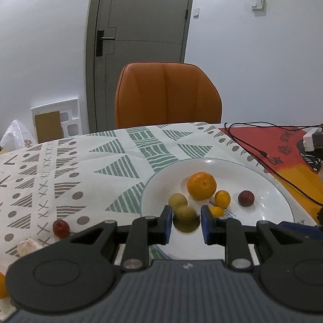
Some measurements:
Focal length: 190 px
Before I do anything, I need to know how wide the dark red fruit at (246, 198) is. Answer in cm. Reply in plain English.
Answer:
It measures about 2.7 cm.
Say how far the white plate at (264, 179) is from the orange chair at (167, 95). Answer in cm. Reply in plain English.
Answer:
About 58.6 cm, straight-line.
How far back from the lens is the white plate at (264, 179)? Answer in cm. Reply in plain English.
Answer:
Looks like 28.3 cm.
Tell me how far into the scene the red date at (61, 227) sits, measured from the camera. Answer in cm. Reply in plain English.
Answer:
The depth is 17.9 cm.
